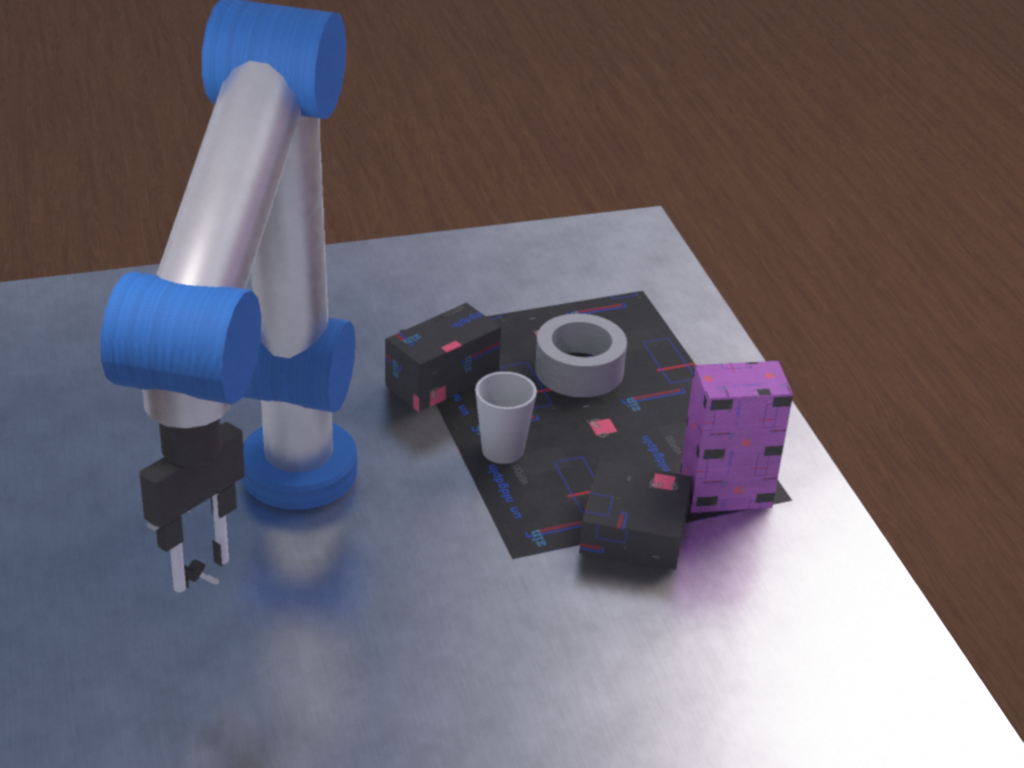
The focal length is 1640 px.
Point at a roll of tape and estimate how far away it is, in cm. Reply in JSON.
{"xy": [580, 369], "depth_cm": 200.6}
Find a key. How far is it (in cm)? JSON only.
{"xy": [197, 572], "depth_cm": 159.0}
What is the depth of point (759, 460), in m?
1.834
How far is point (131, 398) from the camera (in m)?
1.994
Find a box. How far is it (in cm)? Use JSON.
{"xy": [735, 435], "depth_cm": 180.6}
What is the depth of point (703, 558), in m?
1.811
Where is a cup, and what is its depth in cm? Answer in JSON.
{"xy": [504, 414], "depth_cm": 186.8}
